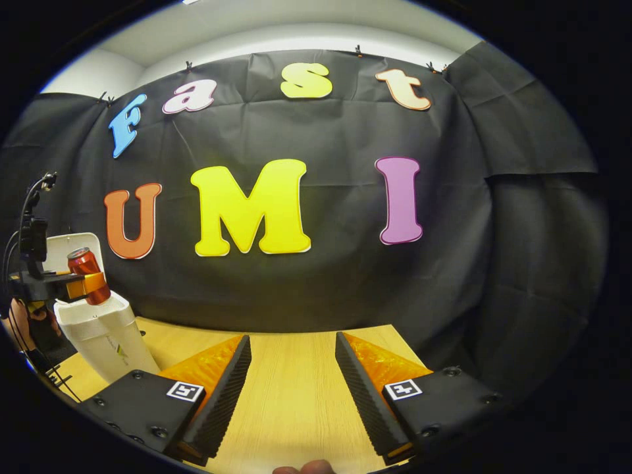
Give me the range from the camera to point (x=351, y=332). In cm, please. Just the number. 66.2
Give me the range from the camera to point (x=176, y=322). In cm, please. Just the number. 62.4
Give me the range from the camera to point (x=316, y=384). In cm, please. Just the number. 41.0
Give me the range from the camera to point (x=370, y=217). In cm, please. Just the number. 61.9
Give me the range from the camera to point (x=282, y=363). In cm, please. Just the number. 50.0
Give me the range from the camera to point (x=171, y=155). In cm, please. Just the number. 56.5
